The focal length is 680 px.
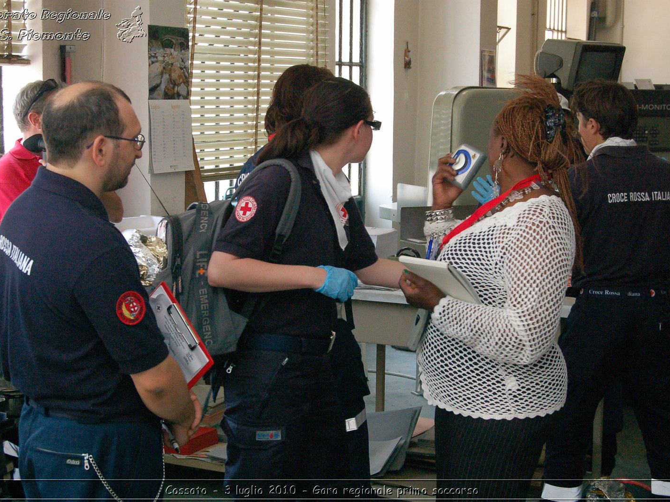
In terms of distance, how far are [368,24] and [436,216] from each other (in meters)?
4.52

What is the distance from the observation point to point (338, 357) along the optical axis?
7.21 feet

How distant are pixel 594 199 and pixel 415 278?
1358 millimetres

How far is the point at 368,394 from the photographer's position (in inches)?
91.3

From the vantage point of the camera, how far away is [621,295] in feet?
9.31

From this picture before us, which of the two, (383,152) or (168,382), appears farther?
(383,152)

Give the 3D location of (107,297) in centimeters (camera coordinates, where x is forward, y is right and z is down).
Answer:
(131, -44, 9)

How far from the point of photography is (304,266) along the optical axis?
175cm

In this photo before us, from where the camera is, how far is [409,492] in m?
2.76

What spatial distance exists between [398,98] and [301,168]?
466 cm

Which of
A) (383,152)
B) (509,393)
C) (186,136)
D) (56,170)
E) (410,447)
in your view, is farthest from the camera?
(383,152)

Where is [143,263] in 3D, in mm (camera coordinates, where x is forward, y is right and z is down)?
(1784, -507, 34)

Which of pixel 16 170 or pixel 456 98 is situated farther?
pixel 456 98

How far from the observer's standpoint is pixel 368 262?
85.1 inches

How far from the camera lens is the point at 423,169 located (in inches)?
261

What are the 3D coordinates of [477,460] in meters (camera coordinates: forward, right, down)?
(1.70, 0.35, 0.52)

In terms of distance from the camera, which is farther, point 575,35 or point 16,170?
point 575,35

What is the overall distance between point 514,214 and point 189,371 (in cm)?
87

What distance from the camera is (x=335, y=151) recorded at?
191cm

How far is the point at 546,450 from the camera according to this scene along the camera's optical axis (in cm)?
291

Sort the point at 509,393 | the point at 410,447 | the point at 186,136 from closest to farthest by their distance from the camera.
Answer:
the point at 509,393 → the point at 410,447 → the point at 186,136

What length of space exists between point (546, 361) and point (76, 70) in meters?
3.00

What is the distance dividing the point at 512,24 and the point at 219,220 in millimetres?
7454
